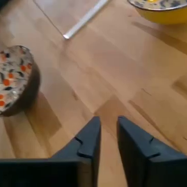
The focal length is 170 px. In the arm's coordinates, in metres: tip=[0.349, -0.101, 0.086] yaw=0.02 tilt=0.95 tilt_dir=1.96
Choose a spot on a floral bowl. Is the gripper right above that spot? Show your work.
Floral bowl: pixel (2, 82)
Going straight down, the gripper lands at: (143, 148)
Error right in the image ≈ -0.220 m
Error up in the image ≈ 0.123 m
Image right, in the arm's axes = (cos(yaw), sin(yaw)) = (cos(0.02), sin(0.02)) = (1.000, 0.020)
Image up, in the arm's axes = (-sin(yaw), cos(yaw)) = (-0.020, 1.000)
Move = error right × image right + error up × image up = -0.220 × (1.000, 0.020) + 0.123 × (-0.020, 1.000) = (-0.222, 0.119) m
Target = tip + move = (0.349, -0.101) + (-0.222, 0.119) = (0.127, 0.018) m
Distance to move = √((-0.222)² + 0.119²) = 0.252 m
Lined up (within 0.02 m)? 0.252 ≥ 0.02, so no
